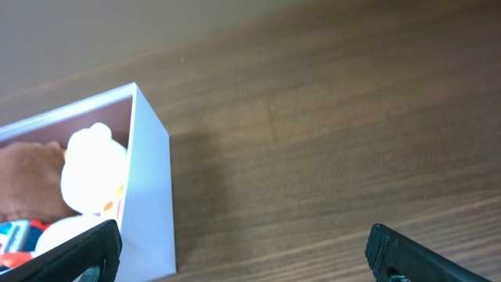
Relative to my fingers, the fuzzy brown plush is on my left.
The fingertips would draw even with the fuzzy brown plush after a forward move of 16.4 centimeters.
